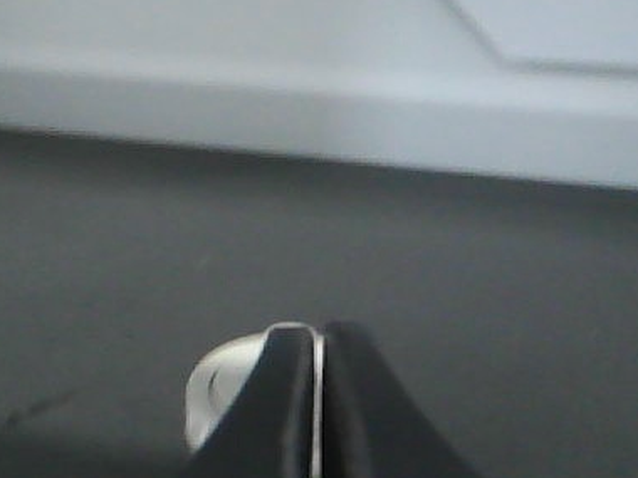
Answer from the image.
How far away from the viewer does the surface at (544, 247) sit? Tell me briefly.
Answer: Somewhere near 69.4 cm.
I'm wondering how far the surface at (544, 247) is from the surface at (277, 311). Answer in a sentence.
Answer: It's about 24.9 cm.
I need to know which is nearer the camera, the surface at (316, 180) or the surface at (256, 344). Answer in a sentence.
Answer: The nearer one is the surface at (256, 344).
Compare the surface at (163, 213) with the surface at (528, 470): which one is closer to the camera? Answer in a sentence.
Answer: The surface at (528, 470) is nearer the lens.
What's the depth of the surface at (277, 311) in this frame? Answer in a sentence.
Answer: It's 57.5 cm away.
